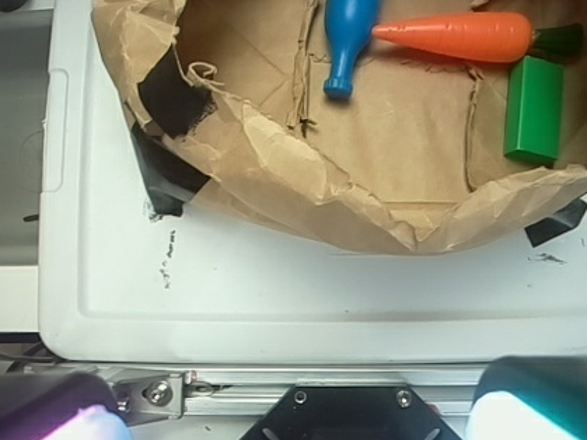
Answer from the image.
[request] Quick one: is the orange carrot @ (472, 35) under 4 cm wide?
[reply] Yes.
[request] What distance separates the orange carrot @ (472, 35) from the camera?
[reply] 26.5 cm.
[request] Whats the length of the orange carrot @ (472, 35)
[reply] 9.3 cm.
